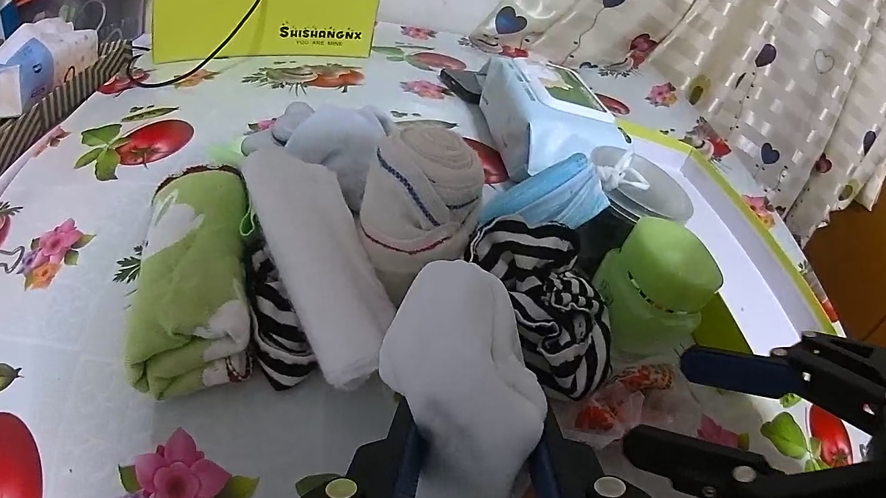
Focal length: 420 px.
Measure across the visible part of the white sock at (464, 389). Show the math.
Physical size ≈ 3.5 cm
Edge pixels: (407, 403), (534, 374)
Size in pixels = √((534 − 407)² + (403 − 374)²) = 130 px
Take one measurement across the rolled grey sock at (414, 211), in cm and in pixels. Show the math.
Physical size ≈ 4.4 cm
Edge pixels: (362, 202), (477, 223)
Size in pixels = √((477 − 362)² + (223 − 202)²) = 117 px
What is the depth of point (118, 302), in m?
0.145
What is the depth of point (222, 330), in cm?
12.1
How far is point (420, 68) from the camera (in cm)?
41.5
